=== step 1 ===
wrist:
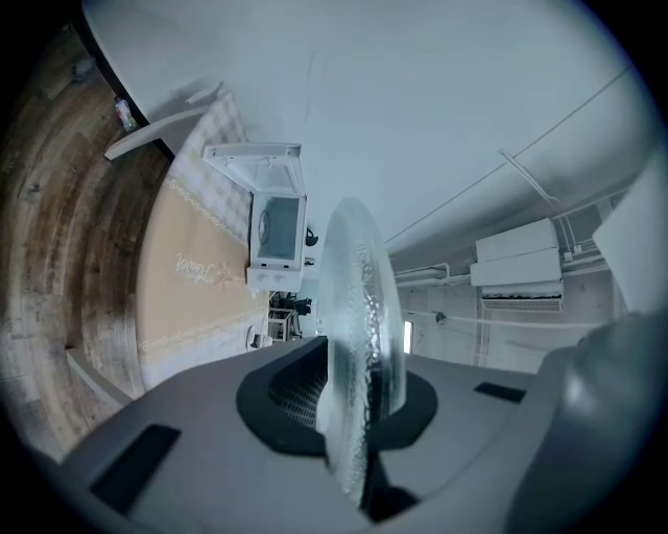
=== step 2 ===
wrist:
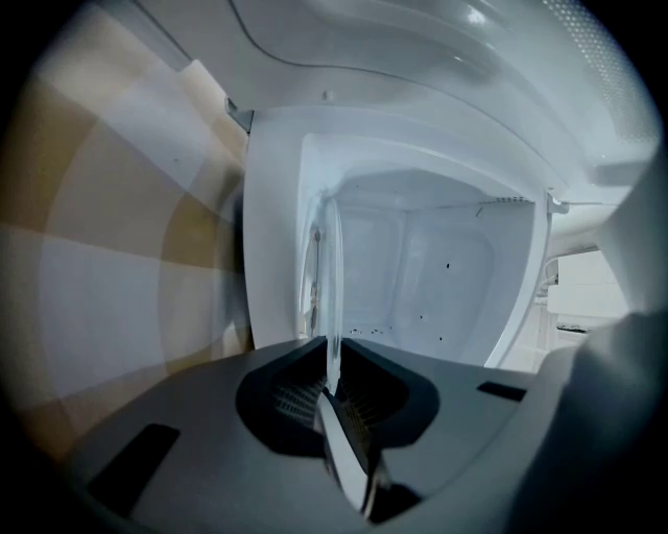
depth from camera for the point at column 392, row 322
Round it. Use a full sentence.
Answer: The point at column 392, row 322 is at a depth of 35 cm.
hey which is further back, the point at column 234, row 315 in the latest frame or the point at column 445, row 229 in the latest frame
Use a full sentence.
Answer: Of the pair the point at column 234, row 315 in the latest frame and the point at column 445, row 229 in the latest frame, the one farther out is the point at column 445, row 229 in the latest frame.
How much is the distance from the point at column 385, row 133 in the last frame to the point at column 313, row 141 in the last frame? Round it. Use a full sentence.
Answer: A straight line from the point at column 385, row 133 in the last frame to the point at column 313, row 141 in the last frame would be 4 cm long.
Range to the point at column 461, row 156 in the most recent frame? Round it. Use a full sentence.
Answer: From the lens, the point at column 461, row 156 in the most recent frame is about 6 cm away.
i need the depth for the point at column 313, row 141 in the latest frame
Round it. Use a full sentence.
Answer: Looking through the camera, the point at column 313, row 141 in the latest frame is about 7 cm away.
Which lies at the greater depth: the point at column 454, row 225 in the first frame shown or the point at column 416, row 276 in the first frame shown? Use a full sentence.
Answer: Between the point at column 454, row 225 in the first frame shown and the point at column 416, row 276 in the first frame shown, the greater distance from the camera belongs to the point at column 416, row 276 in the first frame shown.
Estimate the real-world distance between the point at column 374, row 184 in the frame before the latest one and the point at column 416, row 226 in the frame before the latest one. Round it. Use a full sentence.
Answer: The point at column 374, row 184 in the frame before the latest one and the point at column 416, row 226 in the frame before the latest one sit about 87 cm from each other.
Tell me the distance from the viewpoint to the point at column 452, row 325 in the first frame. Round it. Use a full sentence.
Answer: The image puts the point at column 452, row 325 in the first frame at a depth of 232 cm.
